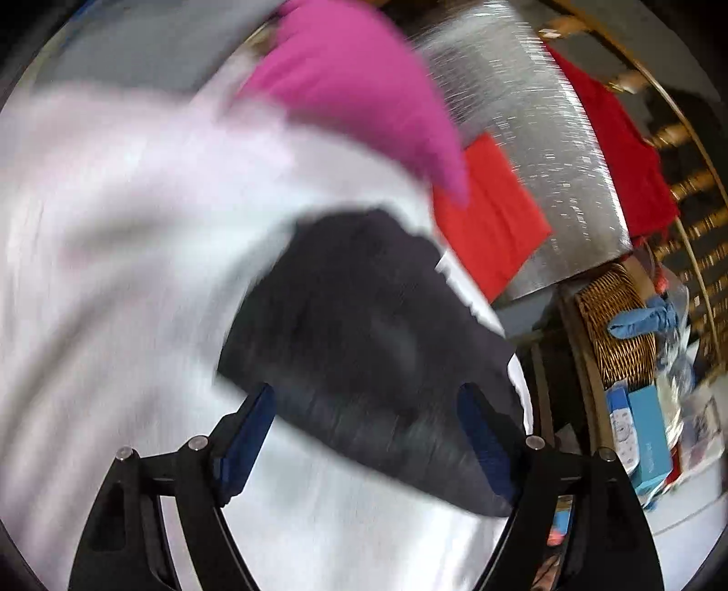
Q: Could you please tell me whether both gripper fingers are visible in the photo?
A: Yes, both are visible.
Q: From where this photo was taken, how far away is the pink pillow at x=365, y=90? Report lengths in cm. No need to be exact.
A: 22
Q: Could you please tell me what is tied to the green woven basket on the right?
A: The woven basket is actually brown, and a piece of blue cloth appears to be tied to it.
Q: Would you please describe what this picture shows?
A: A two-fingered gripper is held over a dark piece of fabric on a white-covered surface, with cushions, a shiny silver panel and assorted household items beyond it.
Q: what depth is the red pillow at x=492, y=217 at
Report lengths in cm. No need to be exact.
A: 68
